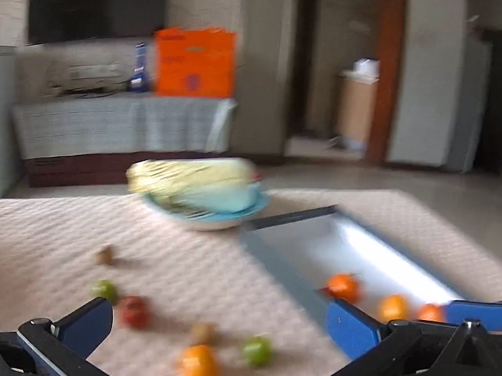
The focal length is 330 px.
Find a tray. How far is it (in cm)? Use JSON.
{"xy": [306, 247], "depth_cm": 46.5}
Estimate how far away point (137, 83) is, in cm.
182.4
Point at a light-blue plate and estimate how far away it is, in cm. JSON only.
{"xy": [202, 220], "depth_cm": 46.7}
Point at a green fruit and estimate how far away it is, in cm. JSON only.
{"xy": [256, 348], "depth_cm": 27.2}
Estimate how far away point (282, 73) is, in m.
2.074
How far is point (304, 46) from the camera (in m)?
3.117
